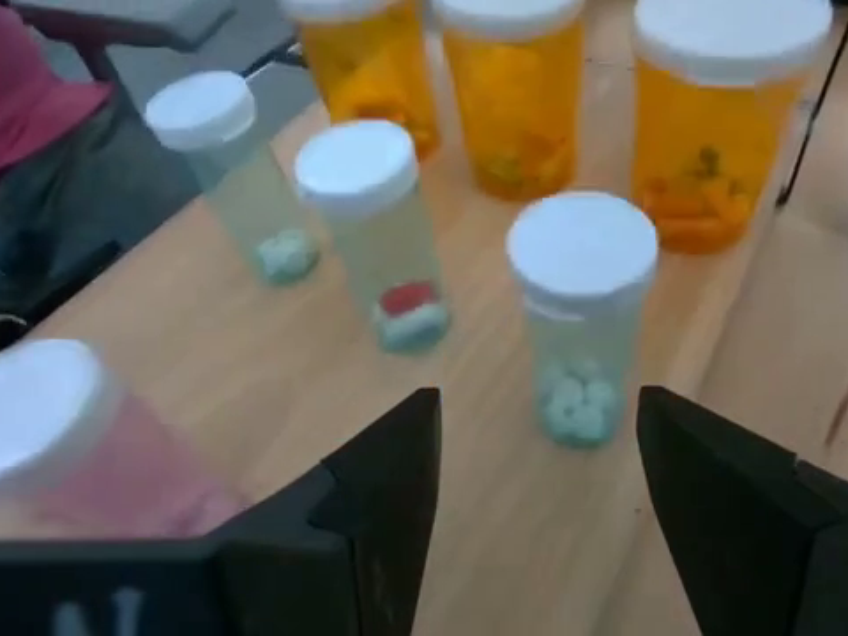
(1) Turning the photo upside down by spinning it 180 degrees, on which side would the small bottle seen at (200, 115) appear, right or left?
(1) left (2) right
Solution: (2)
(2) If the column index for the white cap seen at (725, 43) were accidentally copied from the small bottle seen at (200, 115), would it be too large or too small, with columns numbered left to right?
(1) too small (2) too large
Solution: (1)
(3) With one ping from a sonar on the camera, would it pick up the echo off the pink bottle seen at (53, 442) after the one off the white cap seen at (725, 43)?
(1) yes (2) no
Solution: (2)
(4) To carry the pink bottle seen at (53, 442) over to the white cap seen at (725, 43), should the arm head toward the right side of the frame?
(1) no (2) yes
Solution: (2)
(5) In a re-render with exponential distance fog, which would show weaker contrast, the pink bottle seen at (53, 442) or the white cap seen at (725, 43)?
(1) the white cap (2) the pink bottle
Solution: (1)
